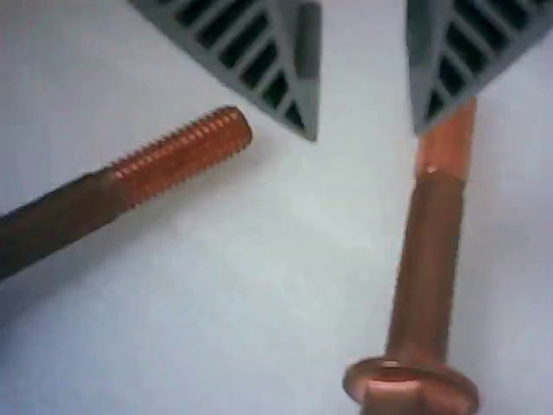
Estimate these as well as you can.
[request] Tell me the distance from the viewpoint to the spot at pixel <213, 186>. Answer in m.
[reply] Roughly 0.167 m from the viewpoint.
